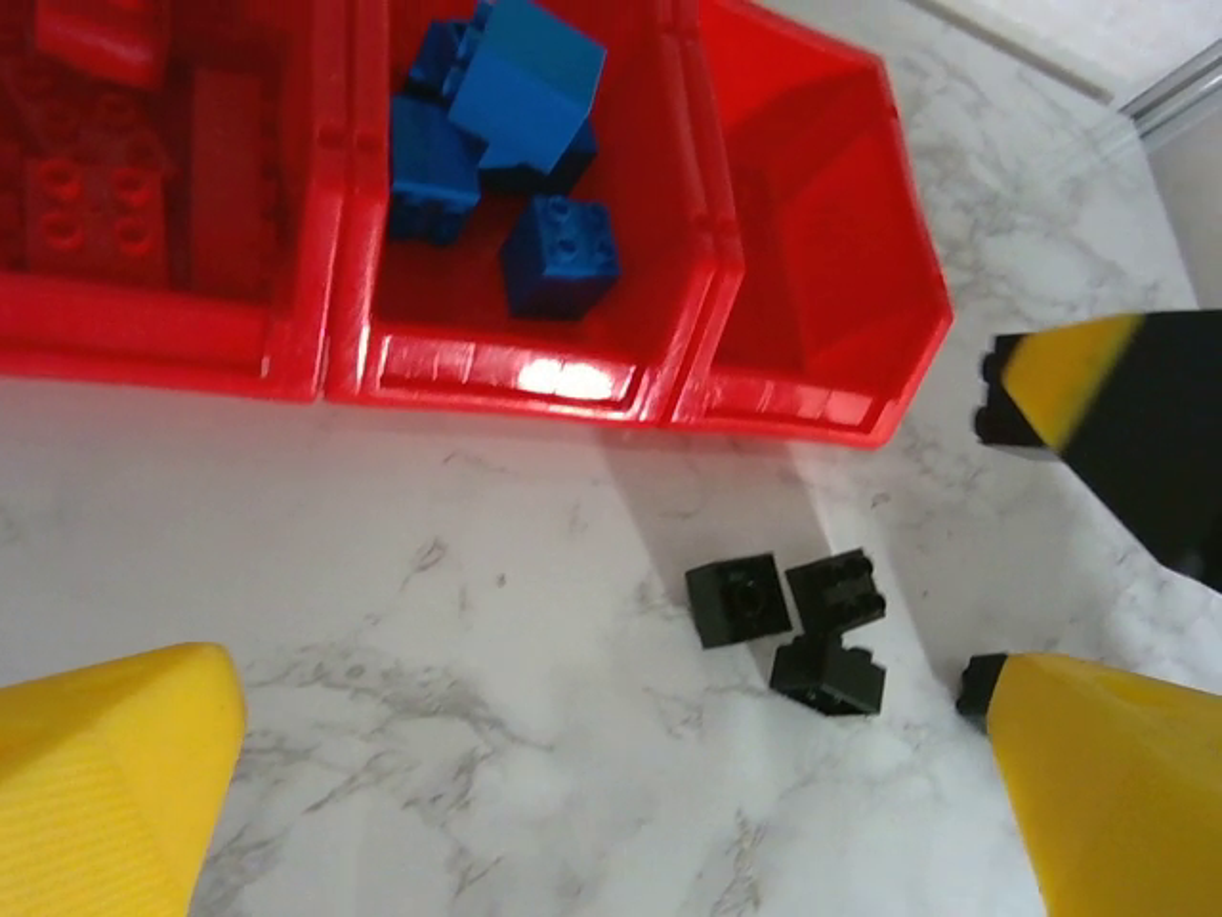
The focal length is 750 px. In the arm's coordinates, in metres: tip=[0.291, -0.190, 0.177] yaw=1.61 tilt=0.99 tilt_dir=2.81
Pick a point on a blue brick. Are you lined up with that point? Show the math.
Blue brick: at (520, 86)
Where the gripper would land if it went straight down: (359, 723)
Gap right in the picture ≈ 0.006 m
Gap up in the picture ≈ 0.184 m
Picture right, in the arm's axes = (cos(yaw), sin(yaw)) = (cos(1.61), sin(1.61)) = (-0.039, 0.999)
Picture up, in the arm's axes = (-sin(yaw), cos(yaw)) = (-0.999, -0.039)
Move = gap right × picture right + gap up × picture up = 0.006 × (-0.039, 0.999) + 0.184 × (-0.999, -0.039) = (-0.184, -0.001) m
New position = tip + move = (0.291, -0.190) + (-0.184, -0.001) = (0.107, -0.191) m
Length of the move = √((-0.184)² + (-0.001)²) = 0.184 m
Lined up (within 0.02 m)? 0.184 ≥ 0.02, so no
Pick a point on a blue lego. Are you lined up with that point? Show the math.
Blue lego: at (558, 256)
Where the gripper would land if it went straight down: (359, 723)
Gap right in the picture ≈ 0.039 m
Gap up in the picture ≈ 0.159 m
Picture right, in the arm's axes = (cos(yaw), sin(yaw)) = (cos(1.61), sin(1.61)) = (-0.039, 0.999)
Picture up, in the arm's axes = (-sin(yaw), cos(yaw)) = (-0.999, -0.039)
Move = gap right × picture right + gap up × picture up = 0.039 × (-0.039, 0.999) + 0.159 × (-0.999, -0.039) = (-0.160, 0.033) m
New position = tip + move = (0.291, -0.190) + (-0.160, 0.033) = (0.131, -0.157) m
Length of the move = √((-0.160)² + 0.033²) = 0.163 m
Lined up (within 0.02 m)? 0.163 ≥ 0.02, so no
